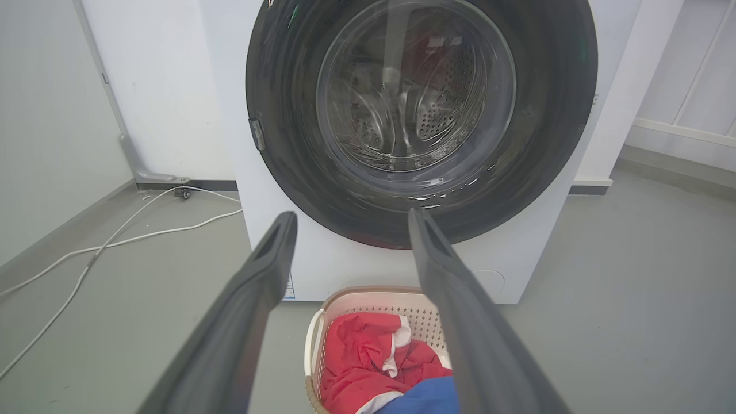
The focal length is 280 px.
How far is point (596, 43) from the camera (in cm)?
34.4
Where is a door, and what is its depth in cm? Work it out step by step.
Pixel: (276, 87)
Endpoints: (250, 124), (583, 124)
Apparent size = 583 - 250 = 333 px
Physical size ≈ 48.6 cm
Depth = focal length · physical size / apparent size = 280 · 48.6 / 333 = 40.9 cm
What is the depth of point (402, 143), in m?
0.52
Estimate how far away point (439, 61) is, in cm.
43.7
